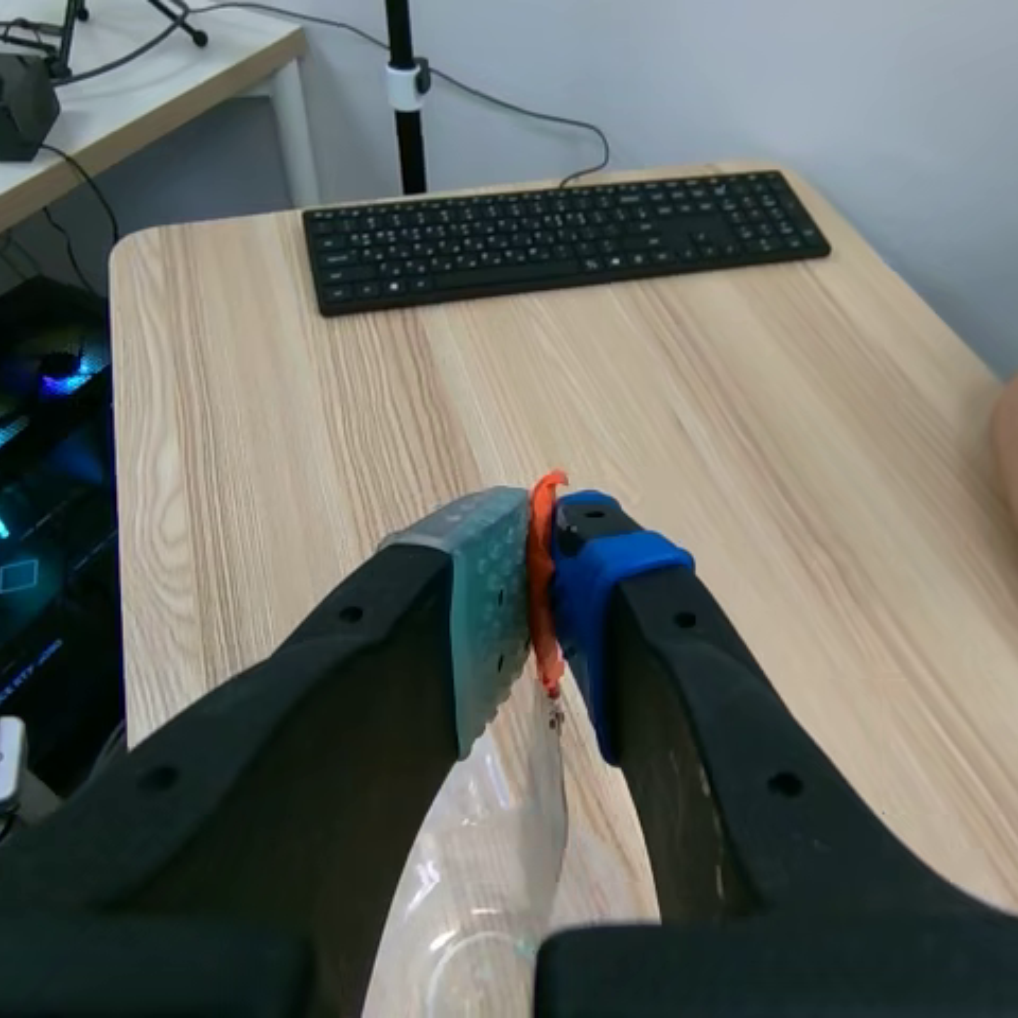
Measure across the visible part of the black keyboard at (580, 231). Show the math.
Real size ≈ 40.3 cm
Endpoints: (313, 263), (799, 205)
Size in the image = √((799 - 313)² + (263 - 205)²) = 489 px
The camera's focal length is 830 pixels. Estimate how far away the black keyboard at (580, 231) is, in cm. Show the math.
Distance = focal length × real size / size in the image = 830 × 40.3 / 489 = 68.4 cm
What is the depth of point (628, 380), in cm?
57.5
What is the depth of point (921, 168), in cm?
72.4
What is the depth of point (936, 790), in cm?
40.5
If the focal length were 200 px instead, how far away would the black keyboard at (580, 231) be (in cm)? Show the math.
Distance = focal length × real size / size in the image = 200 × 40.3 / 489 = 16.5 cm
